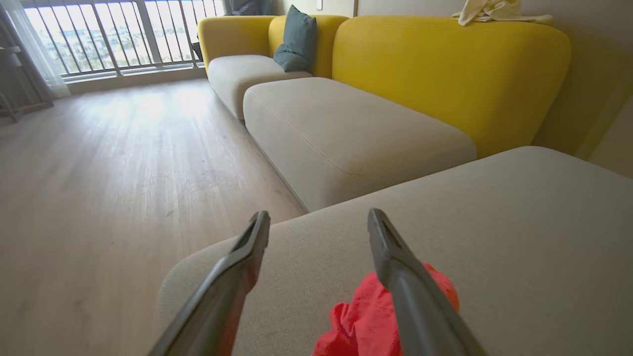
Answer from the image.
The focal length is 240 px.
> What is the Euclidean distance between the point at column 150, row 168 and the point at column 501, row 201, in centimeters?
141.6 centimeters
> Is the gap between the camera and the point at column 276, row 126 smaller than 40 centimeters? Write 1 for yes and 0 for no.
0
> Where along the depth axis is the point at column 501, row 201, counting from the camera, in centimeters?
46.7 centimeters
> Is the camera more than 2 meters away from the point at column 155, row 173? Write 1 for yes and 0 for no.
0
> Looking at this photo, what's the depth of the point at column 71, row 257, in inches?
31.3 inches
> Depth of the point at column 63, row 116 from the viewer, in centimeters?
183.0 centimeters
